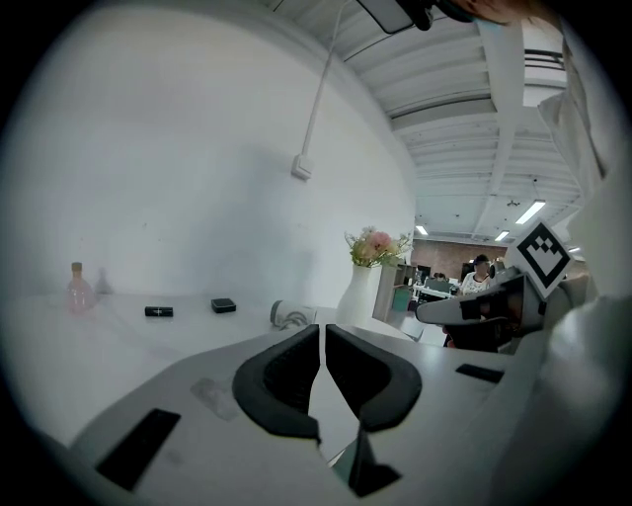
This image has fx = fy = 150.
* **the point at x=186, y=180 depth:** 0.346 m
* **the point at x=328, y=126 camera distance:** 0.691 m
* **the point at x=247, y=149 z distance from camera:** 0.458 m
